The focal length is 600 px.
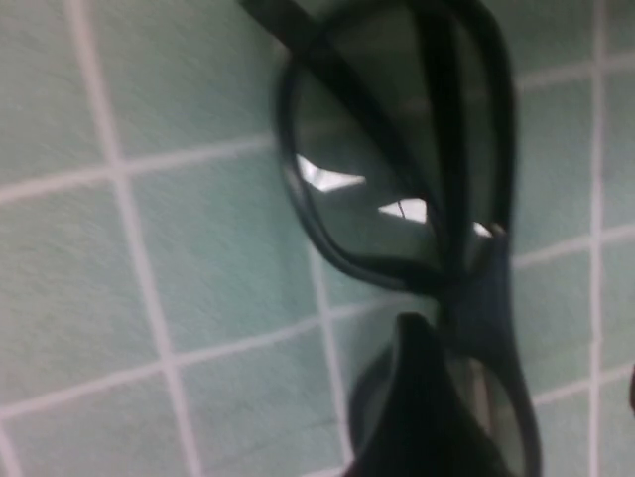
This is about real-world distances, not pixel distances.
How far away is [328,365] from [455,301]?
0.127ft

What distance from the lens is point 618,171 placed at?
0.17 meters

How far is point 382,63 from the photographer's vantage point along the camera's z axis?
5.57 inches

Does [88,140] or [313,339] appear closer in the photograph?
[88,140]

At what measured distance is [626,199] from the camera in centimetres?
17.4

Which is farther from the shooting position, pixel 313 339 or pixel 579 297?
pixel 579 297

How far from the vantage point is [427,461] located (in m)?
0.07

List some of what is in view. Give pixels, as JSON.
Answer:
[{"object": "glasses", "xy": [398, 178]}]

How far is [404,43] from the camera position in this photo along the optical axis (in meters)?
0.14

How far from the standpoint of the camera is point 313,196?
0.15 metres

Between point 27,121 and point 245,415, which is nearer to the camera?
point 27,121

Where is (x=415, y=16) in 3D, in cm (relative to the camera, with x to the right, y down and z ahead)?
(2.3, -5.4, 14.1)

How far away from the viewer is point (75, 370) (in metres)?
0.14

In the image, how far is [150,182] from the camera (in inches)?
5.32

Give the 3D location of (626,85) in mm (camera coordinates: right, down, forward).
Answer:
(84, -44, 163)

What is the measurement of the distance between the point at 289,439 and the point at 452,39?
0.11 m

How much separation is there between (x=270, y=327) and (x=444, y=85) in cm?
7.4

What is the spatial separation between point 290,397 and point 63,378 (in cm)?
5.6
